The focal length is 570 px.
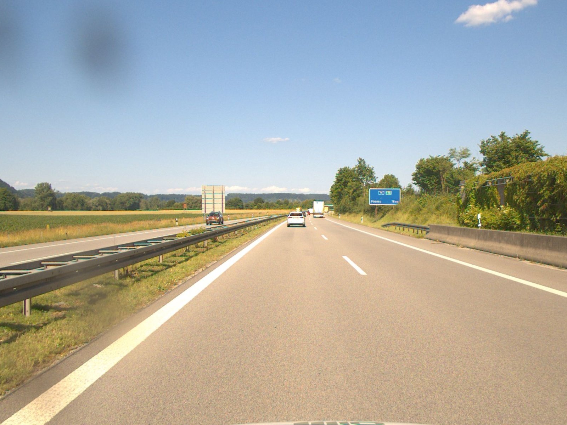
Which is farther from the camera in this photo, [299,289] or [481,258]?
[481,258]

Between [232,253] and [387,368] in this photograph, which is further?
[232,253]

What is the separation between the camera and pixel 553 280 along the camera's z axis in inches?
515

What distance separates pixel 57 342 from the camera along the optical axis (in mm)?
6335

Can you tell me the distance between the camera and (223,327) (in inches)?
294

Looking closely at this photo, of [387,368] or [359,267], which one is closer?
[387,368]

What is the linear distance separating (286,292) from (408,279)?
3.45 metres

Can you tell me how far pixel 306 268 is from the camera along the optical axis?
1525cm

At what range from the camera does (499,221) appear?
26.2 m

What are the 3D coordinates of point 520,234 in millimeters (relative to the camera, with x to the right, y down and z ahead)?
(8666, 760, 20549)

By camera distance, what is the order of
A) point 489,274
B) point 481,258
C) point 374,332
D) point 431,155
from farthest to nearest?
1. point 431,155
2. point 481,258
3. point 489,274
4. point 374,332

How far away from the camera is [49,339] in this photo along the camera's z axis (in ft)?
21.7

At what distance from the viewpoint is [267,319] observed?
8.05 m

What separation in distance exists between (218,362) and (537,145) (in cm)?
4138

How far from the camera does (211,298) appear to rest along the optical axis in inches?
396

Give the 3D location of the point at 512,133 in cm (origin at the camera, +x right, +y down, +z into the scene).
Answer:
(1710, -559, 4196)

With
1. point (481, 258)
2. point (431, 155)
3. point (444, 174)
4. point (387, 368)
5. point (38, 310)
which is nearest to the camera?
point (387, 368)

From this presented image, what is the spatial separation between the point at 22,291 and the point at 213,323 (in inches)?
94.1

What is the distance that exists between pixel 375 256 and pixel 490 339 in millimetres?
12277

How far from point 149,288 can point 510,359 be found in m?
7.16

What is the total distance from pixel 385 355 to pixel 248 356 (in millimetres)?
1443

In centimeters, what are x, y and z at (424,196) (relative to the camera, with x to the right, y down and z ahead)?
(1483, -161, 5955)

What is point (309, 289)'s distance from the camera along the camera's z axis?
442 inches
